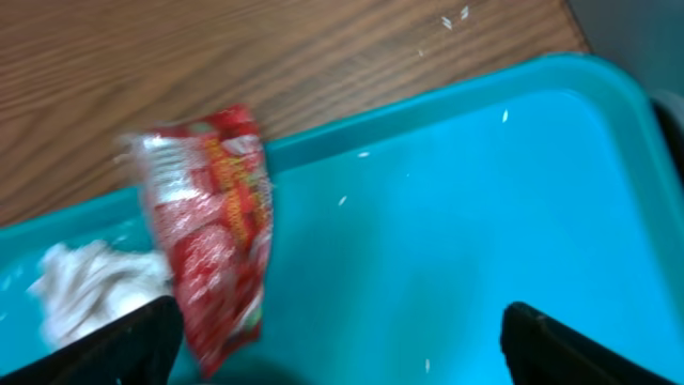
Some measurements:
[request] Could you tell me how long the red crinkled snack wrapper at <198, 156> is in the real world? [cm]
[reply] About 12.0 cm.
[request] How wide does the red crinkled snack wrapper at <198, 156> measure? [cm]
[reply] About 5.3 cm.
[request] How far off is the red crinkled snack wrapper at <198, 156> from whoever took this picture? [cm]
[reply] About 17.2 cm.
